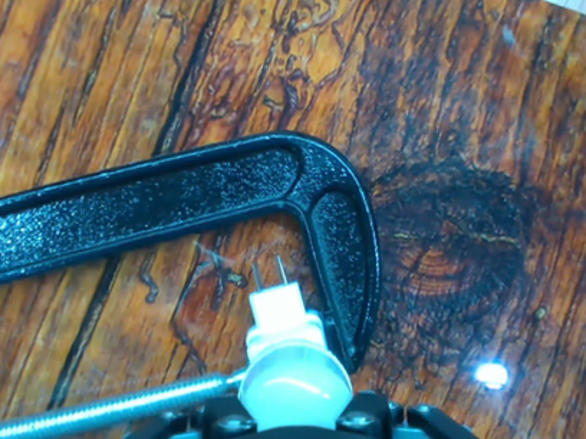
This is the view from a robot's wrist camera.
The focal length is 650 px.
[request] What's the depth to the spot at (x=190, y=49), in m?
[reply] around 0.364 m
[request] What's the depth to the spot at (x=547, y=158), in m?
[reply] around 0.365 m
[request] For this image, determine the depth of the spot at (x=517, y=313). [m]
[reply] around 0.368 m
